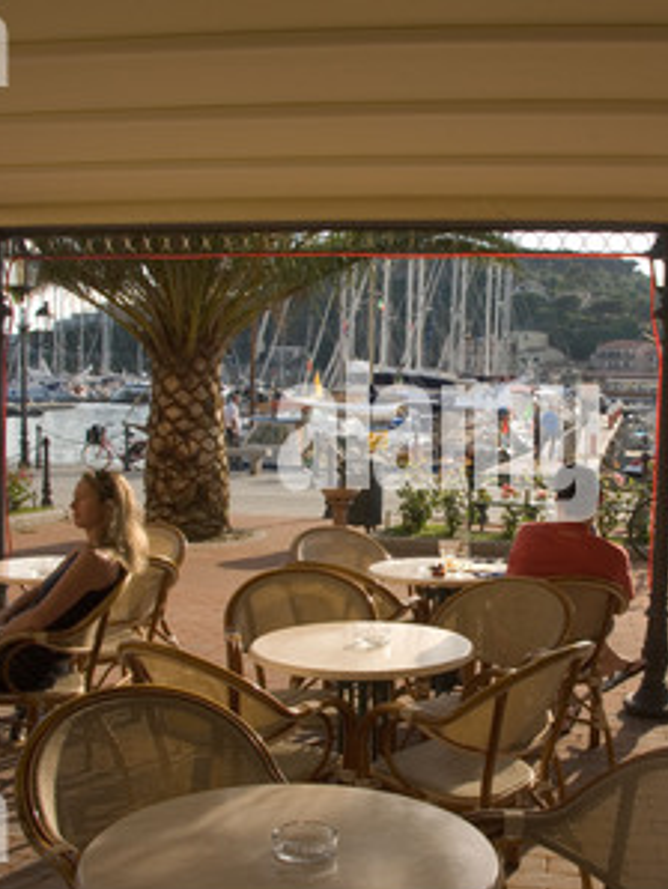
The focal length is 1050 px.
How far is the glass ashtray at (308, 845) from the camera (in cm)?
217.0
